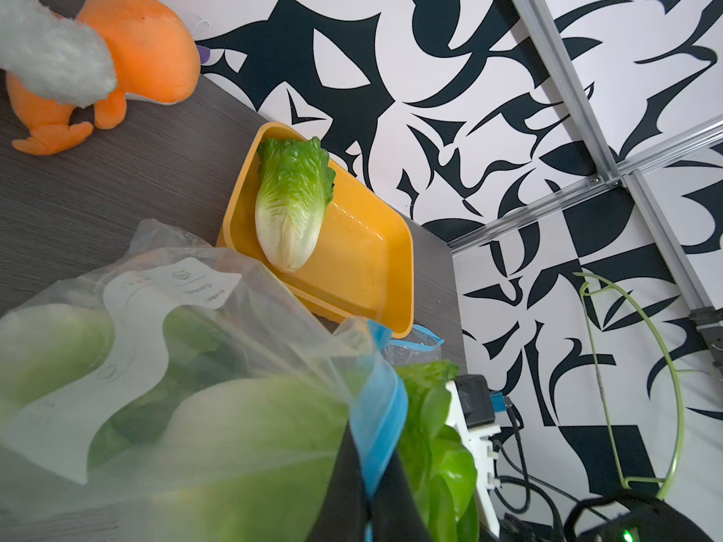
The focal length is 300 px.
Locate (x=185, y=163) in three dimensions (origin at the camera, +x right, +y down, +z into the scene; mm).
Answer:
(-239, -138, 409)

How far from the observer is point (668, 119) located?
0.572 meters

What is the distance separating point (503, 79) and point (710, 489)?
2.263 feet

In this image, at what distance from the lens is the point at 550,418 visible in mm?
659

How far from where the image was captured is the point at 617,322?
0.614 m

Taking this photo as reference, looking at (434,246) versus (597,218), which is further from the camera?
(434,246)

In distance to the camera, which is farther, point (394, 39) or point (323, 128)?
point (323, 128)

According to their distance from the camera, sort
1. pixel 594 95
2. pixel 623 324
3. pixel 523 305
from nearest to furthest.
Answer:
pixel 594 95
pixel 623 324
pixel 523 305

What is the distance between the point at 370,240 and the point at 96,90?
0.455 m

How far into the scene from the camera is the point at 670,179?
0.607m

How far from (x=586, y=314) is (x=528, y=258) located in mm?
180

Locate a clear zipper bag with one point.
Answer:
(182, 290)

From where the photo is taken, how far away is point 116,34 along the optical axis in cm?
30.3

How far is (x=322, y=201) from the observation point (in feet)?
1.378

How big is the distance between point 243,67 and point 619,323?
0.827 meters

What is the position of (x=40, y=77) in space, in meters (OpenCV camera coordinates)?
(-0.264, -0.149, 0.244)

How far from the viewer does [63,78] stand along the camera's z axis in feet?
0.820

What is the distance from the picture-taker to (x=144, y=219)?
1.159 feet
